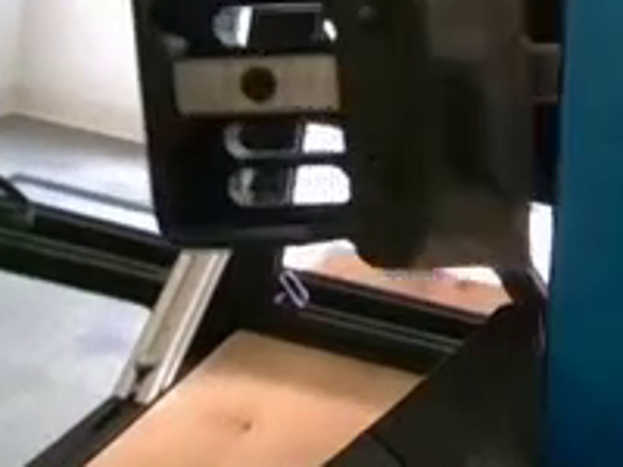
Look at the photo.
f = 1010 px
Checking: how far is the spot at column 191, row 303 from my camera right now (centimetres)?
60.9 cm

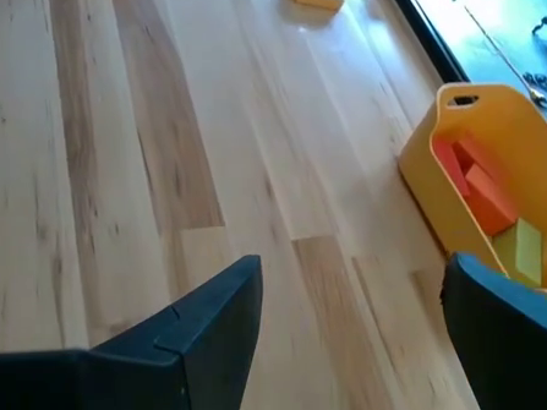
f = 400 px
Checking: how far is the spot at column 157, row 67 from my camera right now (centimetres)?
32.5 cm

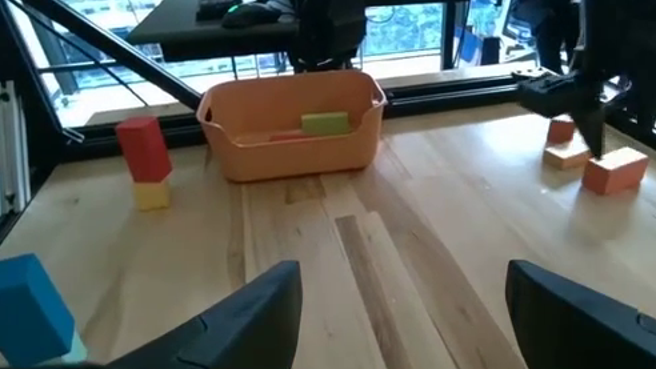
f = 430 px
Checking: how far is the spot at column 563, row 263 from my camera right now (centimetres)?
34.8 cm

